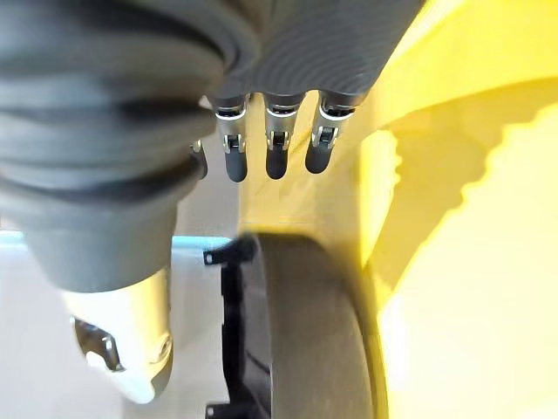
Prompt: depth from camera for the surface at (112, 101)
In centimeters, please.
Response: 5.1 cm

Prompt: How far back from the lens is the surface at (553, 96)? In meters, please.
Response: 0.122 m

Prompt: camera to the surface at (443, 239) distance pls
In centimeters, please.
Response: 14.8 cm

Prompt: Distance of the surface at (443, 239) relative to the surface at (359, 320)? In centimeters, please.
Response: 6.8 cm

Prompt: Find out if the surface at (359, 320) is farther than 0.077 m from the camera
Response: Yes

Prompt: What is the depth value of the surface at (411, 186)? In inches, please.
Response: 6.6 in

